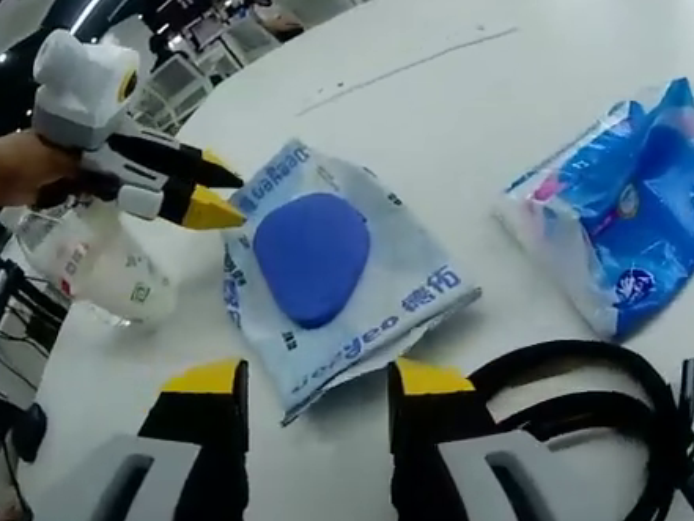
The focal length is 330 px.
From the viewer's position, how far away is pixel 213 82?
7.933 ft

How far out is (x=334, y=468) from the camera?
13.0 cm

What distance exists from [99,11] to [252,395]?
19.220 ft

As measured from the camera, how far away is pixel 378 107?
300mm

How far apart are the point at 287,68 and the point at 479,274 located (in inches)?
23.51

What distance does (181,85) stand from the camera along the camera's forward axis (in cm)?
226.7

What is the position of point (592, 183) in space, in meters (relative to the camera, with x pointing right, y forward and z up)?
(0.094, 0.099, 0.025)

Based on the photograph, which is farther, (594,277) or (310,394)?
(310,394)

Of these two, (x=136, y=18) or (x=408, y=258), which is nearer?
(x=408, y=258)

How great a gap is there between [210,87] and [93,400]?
274.4 centimetres

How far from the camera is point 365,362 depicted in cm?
13.7

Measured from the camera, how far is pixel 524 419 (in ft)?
0.329

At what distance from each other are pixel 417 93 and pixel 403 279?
0.208m

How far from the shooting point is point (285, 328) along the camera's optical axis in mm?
185

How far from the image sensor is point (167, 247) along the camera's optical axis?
345 mm

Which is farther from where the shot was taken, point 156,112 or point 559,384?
point 156,112

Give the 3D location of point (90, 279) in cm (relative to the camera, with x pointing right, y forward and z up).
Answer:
(-19.2, 19.7, -2.1)

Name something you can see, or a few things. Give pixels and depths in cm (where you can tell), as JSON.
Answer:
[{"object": "tissue pack", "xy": [641, 203]}, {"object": "red label", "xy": [68, 287], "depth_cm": 23.1}, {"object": "cable", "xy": [594, 416]}, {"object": "bag", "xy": [334, 266], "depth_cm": 18.9}, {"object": "tabletop", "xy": [515, 38], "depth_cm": 26.1}]
